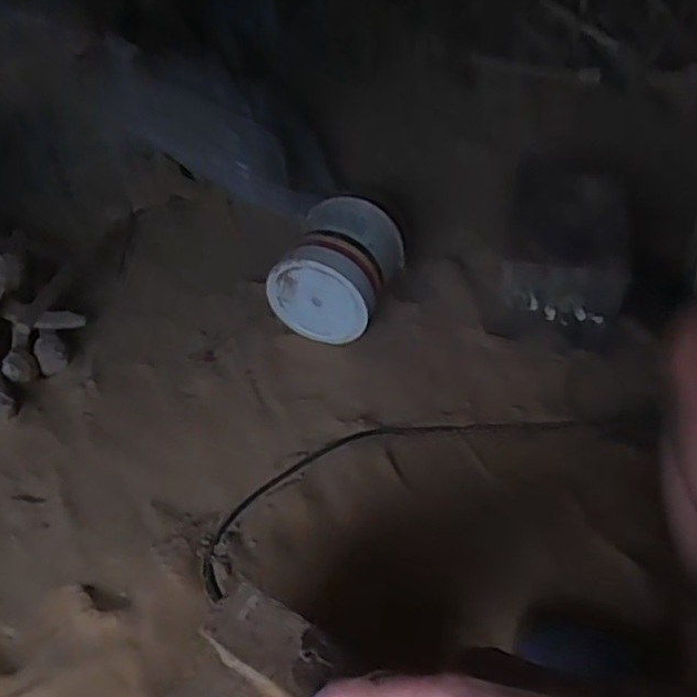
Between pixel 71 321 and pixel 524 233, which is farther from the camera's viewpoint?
pixel 524 233

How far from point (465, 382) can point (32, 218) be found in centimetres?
83.2

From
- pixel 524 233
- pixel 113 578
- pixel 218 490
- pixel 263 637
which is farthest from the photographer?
pixel 524 233

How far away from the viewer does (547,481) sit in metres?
0.89

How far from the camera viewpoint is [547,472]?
2.958 ft

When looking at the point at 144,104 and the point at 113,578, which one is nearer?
the point at 113,578

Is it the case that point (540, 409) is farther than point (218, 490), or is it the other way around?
point (540, 409)

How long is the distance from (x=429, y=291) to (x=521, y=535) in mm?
457

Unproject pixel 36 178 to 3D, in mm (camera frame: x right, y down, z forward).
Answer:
(-570, -309, 1171)

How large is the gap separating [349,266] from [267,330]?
19.9cm

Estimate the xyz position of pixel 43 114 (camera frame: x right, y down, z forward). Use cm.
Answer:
(-54.3, -41.7, 114.4)

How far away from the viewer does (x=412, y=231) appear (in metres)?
1.19

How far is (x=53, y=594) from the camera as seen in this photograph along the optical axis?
0.76 m

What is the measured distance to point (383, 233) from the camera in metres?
1.07

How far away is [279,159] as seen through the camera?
123.4cm

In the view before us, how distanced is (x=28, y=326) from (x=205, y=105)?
20.01 inches

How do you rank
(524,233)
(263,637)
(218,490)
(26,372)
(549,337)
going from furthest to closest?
1. (524,233)
2. (549,337)
3. (26,372)
4. (218,490)
5. (263,637)

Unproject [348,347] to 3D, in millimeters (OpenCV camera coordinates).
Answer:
(0, -2, 1050)

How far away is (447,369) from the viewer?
40.41 inches

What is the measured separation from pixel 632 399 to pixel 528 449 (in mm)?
179

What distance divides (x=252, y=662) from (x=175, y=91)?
975mm

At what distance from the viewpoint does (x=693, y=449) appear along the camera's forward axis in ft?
1.38

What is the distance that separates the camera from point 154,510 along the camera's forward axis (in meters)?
0.84
